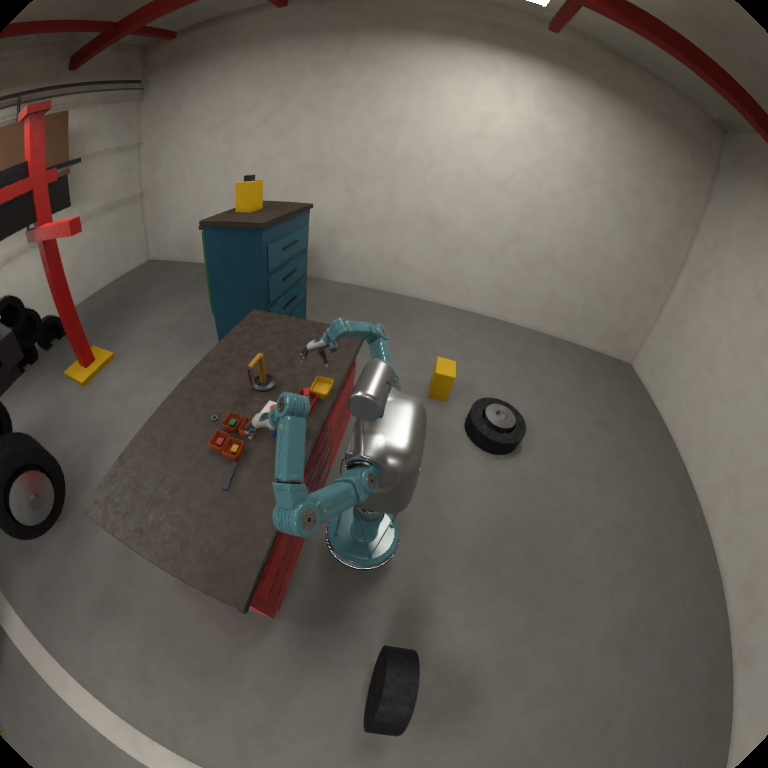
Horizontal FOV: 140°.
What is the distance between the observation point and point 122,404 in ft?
8.055

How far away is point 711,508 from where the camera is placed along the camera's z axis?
2.174 metres

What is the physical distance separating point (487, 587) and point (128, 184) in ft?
27.009

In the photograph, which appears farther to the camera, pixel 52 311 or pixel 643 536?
pixel 52 311

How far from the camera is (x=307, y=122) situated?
3398 millimetres

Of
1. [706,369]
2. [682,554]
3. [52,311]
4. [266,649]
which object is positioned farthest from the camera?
[52,311]

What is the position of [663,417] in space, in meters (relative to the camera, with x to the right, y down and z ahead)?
(4.499, 0.539, 3.616)

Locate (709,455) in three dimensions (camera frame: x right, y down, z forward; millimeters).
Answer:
(4335, 952, 2474)

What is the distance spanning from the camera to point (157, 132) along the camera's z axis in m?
3.446

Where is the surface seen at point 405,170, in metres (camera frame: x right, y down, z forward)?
(0.304, -3.021, 3.724)

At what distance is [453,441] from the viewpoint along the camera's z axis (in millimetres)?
2821

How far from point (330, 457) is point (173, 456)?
1.119 m

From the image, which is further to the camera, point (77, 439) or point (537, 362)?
point (537, 362)

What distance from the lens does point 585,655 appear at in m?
1.339

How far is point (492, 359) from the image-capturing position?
396.0 cm

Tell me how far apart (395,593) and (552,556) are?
1307 mm

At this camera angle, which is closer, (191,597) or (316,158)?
(191,597)

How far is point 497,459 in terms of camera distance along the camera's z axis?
272.0 cm

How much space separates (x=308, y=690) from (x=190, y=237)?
686.7 centimetres

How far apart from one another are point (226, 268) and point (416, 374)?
7.442ft

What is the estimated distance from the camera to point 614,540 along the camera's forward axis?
2103 millimetres

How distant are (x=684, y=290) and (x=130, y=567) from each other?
24.922 ft

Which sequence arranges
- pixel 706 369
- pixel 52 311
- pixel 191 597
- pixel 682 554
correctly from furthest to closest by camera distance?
pixel 52 311
pixel 706 369
pixel 682 554
pixel 191 597
